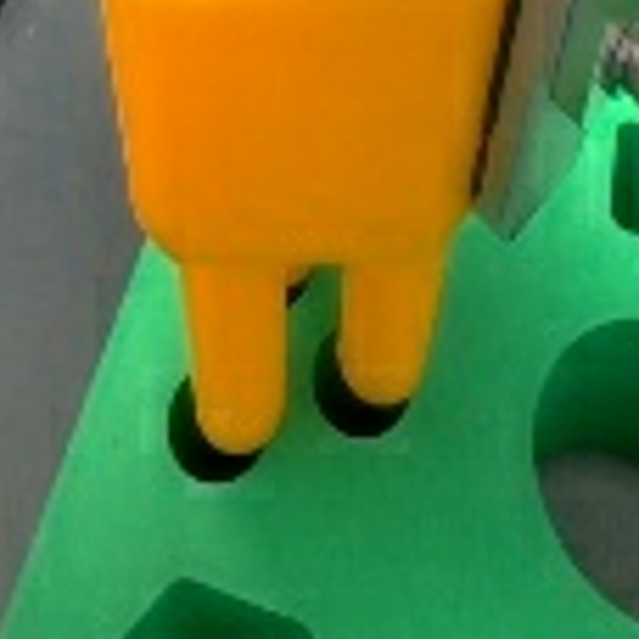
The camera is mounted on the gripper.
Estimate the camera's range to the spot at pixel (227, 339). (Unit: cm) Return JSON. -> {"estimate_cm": 16.3}
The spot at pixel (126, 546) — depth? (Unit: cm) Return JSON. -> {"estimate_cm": 17.9}
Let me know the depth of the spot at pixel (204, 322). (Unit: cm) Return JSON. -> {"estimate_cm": 16.2}
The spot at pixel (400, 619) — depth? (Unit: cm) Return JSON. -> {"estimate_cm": 17.3}
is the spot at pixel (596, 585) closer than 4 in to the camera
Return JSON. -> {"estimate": false}
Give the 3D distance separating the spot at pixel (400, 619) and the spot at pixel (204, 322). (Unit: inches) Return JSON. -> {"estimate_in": 2.2}
